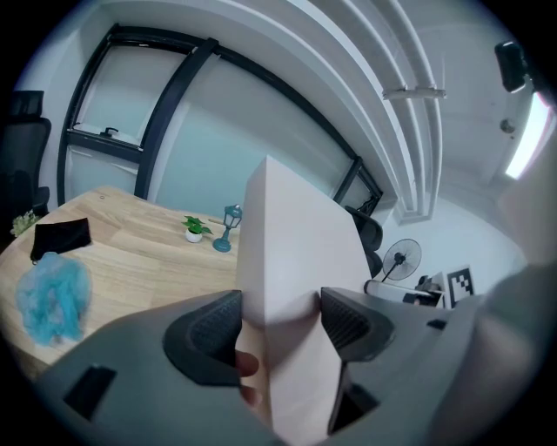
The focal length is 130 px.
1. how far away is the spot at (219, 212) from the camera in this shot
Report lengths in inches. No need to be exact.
40 inches
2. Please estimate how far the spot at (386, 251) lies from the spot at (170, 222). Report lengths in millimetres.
3262 millimetres
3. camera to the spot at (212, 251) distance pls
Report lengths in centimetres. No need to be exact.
46 centimetres
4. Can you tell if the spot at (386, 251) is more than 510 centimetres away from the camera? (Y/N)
N
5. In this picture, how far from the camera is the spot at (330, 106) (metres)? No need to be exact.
0.74 metres
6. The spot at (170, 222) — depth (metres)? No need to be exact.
0.45 metres
